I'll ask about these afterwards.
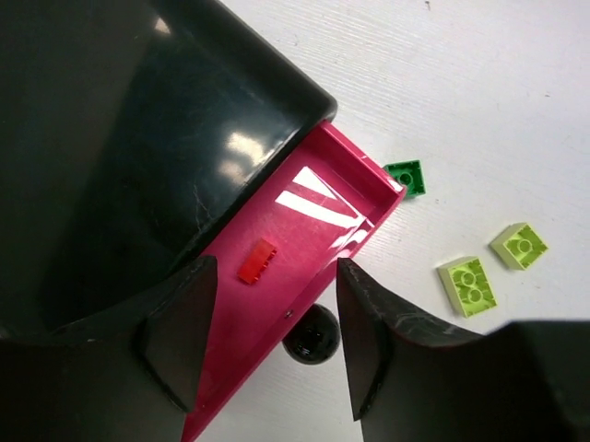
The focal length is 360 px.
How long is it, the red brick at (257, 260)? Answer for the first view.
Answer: 2.4 cm
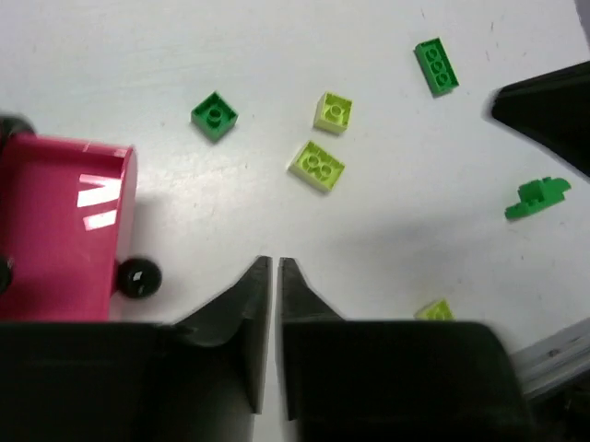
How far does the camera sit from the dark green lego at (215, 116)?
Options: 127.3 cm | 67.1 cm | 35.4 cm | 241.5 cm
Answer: 35.4 cm
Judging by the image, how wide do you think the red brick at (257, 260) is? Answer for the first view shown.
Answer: 1.2 cm
